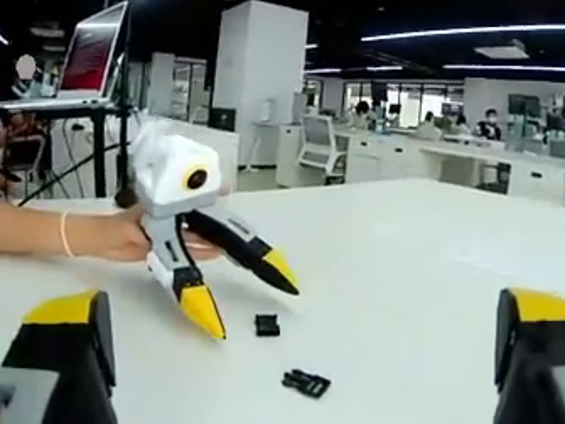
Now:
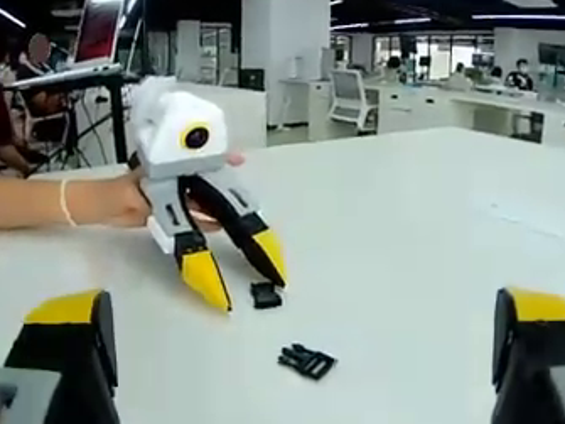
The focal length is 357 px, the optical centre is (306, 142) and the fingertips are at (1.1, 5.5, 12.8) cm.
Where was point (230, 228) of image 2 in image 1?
[235, 253]
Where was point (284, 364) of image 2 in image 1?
[286, 386]
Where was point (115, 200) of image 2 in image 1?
[114, 234]
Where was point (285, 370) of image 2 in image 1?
[286, 391]
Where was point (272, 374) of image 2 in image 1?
[270, 395]
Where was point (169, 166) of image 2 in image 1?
[172, 205]
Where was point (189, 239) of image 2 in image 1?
[188, 274]
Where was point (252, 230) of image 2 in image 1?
[258, 252]
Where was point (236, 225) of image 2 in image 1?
[242, 250]
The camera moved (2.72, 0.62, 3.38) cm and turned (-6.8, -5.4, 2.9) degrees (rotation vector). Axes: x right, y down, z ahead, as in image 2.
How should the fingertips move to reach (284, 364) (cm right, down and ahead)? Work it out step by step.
Match in image 1: (286, 386)
Lens distortion: noticeable, but triangulation still works here
With the camera's turn undone = (286, 386) rotated by (6.8, 5.4, -2.9) degrees = (330, 328)
Disparity in x = 330 − 284 = 46 px
Pixels from centre = 330 − 306 = 24 px
Depth = (focal length × move right − pixels from centre × move ahead) / disparity = (357 × 2.72 − 24 × 3.38) / 46 = (971.04 − 81.12) / 46 = 889.92 / 46 = 19.3 cm
Right of the camera ≈ -1.4 cm
Down from the camera ≈ 14.0 cm
From the fingertips = (right, down, depth) − fingertips = (-1.4, 14.0, 19.3) − (1.1, 5.5, 12.8) = (-2.5, 8.5, 6.5) cm
Between the fingers? no
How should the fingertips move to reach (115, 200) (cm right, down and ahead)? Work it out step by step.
Match in image 1: (114, 234)
Lens distortion: noticeable, but triangulation still works here
With the camera's turn undone = (114, 234) rotated by (6.8, 5.4, -2.9) degrees = (163, 195)
Disparity in x = 163 − 115 = 48 px
Pixels from centre = 163 − 306 = -143 px
Depth = (focal length × move right − pixels from centre × move ahead) / disparity = (357 × 2.72 − (-143) × 3.38) / 48 = (971.04 − (-483.34)) / 48 = 1454.38 / 48 = 30.3 cm
Right of the camera ≈ -18.3 cm
Down from the camera ≈ 5.5 cm
From the fingertips = (right, down, depth) − fingertips = (-18.3, 5.5, 30.3) − (1.1, 5.5, 12.8) = (-19.4, 0.0, 17.5) cm
Between the fingers? no
